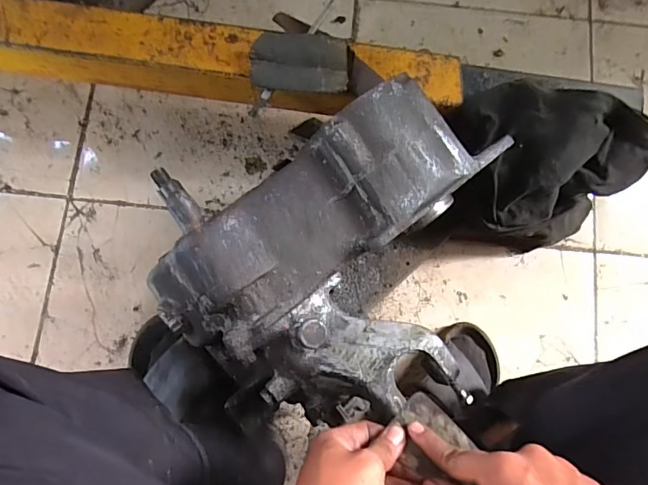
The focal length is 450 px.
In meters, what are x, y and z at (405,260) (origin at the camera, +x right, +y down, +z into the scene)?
(0.111, 0.025, 0.605)

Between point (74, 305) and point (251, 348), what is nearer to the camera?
point (251, 348)

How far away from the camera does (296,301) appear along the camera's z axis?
1.432 feet

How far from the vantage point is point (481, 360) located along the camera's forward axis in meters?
0.615

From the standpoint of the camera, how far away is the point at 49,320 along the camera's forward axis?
633mm

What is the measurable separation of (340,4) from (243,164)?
305 mm

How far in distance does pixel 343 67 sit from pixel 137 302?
431 mm

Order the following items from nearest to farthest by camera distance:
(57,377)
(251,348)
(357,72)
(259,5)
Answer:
(57,377) → (251,348) → (357,72) → (259,5)

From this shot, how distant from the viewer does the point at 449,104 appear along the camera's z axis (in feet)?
1.768

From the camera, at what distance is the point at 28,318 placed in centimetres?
62.8

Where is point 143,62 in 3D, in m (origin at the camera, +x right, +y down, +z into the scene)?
(-0.212, -0.211, 0.521)

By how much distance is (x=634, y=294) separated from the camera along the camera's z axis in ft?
2.191

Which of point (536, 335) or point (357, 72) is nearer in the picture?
point (357, 72)

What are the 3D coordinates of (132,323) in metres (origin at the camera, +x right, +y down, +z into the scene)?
(-0.275, 0.116, 0.639)

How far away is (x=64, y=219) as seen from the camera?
2.143 ft

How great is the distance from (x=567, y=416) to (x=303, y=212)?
0.993ft

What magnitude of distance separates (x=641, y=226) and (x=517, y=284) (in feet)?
0.690

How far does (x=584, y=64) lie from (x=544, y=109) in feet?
0.975

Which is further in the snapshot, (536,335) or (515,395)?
(536,335)

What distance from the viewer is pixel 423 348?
0.405 metres

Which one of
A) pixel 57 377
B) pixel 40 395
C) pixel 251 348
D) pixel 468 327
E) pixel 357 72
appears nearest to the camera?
pixel 40 395

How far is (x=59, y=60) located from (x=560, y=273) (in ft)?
2.423

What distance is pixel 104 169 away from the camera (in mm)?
666
